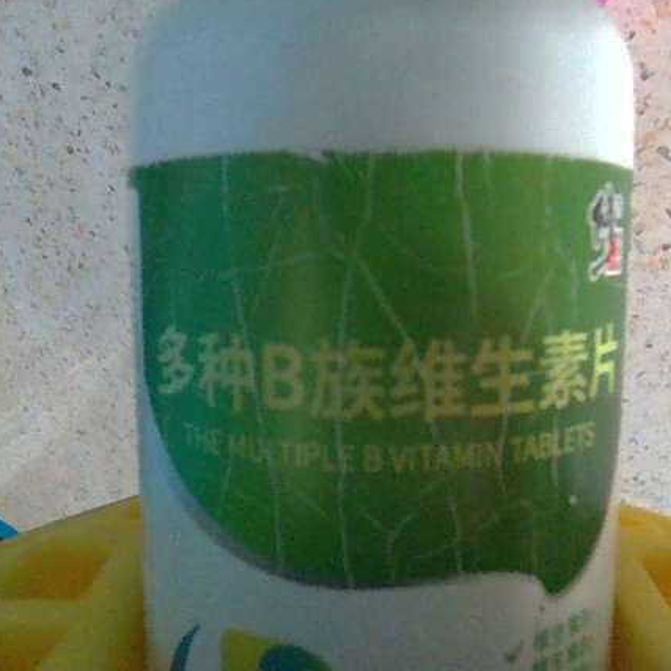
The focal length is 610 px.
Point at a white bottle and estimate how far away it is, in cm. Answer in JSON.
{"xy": [379, 310], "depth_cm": 4.7}
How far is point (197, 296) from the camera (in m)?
0.049
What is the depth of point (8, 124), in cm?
21.3
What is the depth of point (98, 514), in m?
0.078
